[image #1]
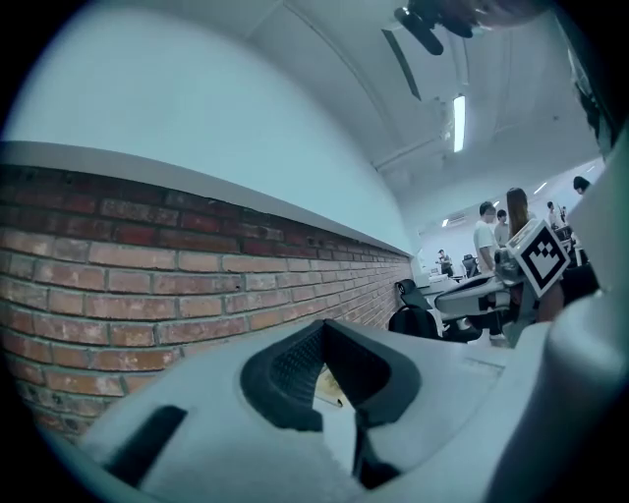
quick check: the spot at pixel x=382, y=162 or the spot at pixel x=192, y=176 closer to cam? spot at pixel x=192, y=176
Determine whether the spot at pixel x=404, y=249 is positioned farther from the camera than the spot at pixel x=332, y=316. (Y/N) Y
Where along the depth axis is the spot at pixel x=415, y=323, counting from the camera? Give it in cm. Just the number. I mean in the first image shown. 77.1
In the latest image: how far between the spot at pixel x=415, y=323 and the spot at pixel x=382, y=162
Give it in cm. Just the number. 218.6
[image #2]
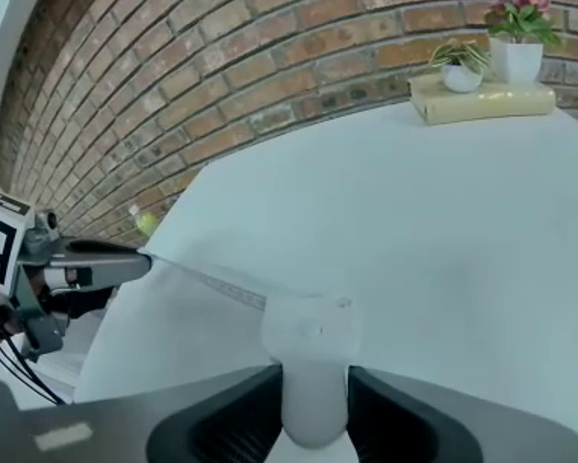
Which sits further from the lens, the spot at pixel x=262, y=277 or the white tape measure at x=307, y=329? spot at pixel x=262, y=277
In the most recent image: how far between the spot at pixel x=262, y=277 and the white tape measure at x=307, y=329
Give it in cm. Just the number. 12.8
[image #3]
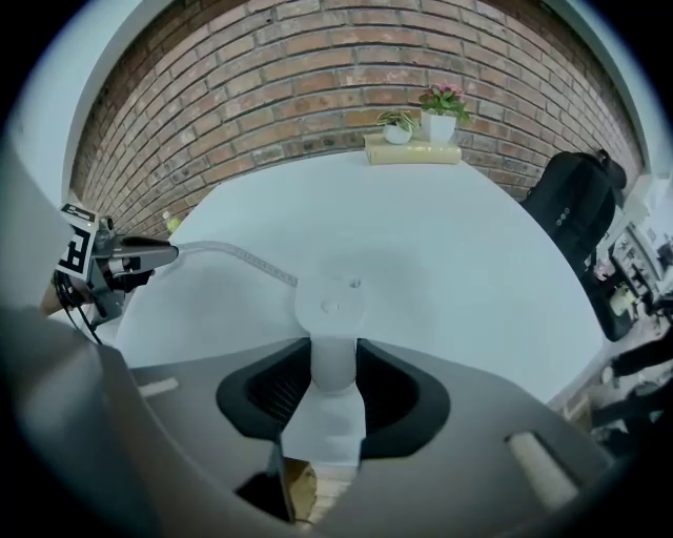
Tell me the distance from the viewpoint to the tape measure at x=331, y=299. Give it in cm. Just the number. 11.6
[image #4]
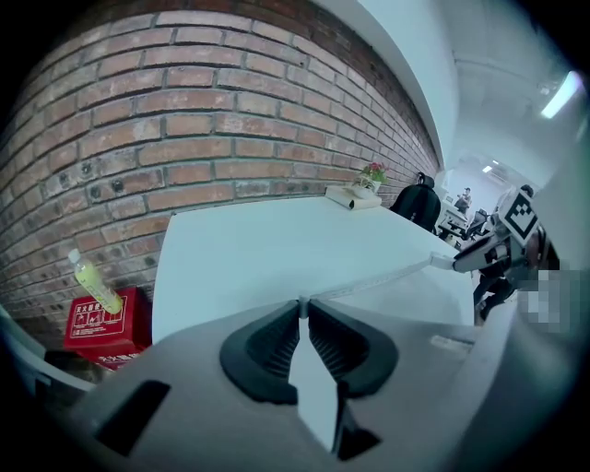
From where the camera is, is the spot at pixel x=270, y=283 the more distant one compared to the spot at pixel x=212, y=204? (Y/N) N
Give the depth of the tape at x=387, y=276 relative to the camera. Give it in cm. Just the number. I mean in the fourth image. 22.6
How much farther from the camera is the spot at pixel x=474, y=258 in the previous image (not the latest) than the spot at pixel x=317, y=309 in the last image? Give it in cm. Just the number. 5.0
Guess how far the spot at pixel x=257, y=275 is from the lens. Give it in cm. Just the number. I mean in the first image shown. 45.2
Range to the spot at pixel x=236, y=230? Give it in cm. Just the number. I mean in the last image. 27.7
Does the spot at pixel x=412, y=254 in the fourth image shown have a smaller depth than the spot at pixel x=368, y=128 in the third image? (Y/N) Y
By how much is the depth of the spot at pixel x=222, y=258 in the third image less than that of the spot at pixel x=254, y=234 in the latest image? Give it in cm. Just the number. 6.9
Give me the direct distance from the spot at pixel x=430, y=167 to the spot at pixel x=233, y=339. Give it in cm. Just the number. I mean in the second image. 28.6
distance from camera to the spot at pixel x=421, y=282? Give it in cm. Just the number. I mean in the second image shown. 15.4
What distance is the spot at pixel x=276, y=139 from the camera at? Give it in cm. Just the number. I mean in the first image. 47.4
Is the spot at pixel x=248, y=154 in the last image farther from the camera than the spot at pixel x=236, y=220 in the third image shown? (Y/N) Y
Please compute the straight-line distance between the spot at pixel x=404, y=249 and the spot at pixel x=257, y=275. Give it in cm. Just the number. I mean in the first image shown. 211.8
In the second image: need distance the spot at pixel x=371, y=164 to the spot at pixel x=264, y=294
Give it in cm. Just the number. 21.7
